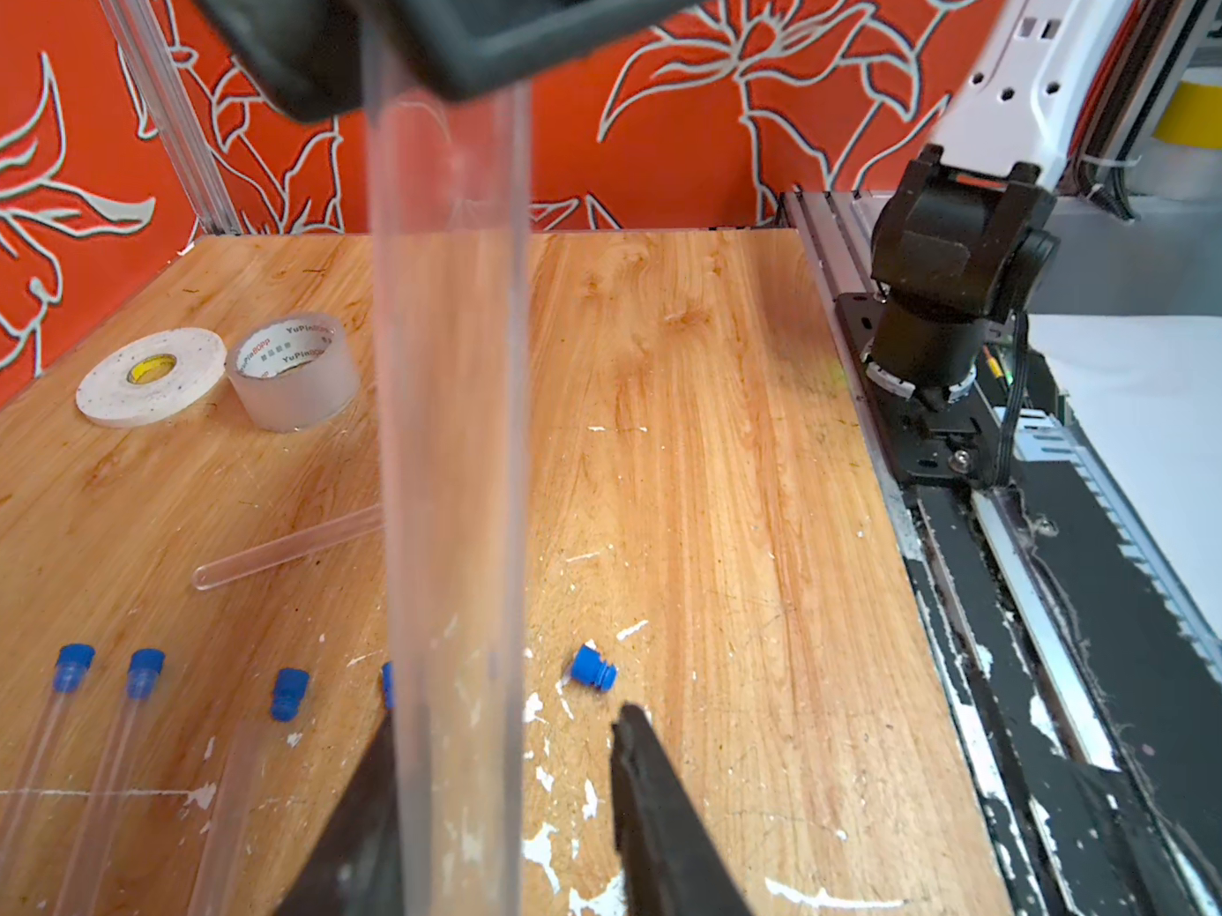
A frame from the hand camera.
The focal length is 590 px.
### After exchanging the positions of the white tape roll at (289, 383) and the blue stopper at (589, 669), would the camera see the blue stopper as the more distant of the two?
yes

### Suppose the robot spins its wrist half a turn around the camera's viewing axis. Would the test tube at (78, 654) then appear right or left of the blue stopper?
right

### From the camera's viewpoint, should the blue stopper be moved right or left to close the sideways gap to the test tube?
left

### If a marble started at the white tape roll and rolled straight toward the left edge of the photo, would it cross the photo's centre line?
no

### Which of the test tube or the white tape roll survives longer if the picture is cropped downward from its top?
the test tube

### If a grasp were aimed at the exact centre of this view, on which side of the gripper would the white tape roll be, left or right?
left

